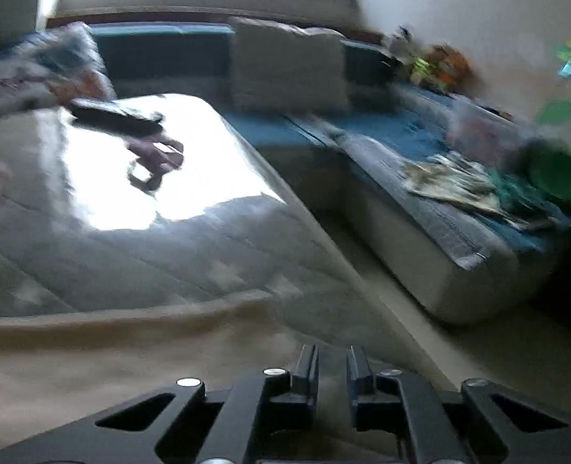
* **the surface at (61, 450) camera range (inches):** 2.1
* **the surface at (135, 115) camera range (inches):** 17.6
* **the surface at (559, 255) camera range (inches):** 42.9
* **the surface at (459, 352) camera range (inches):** 43.4
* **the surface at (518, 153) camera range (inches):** 51.6
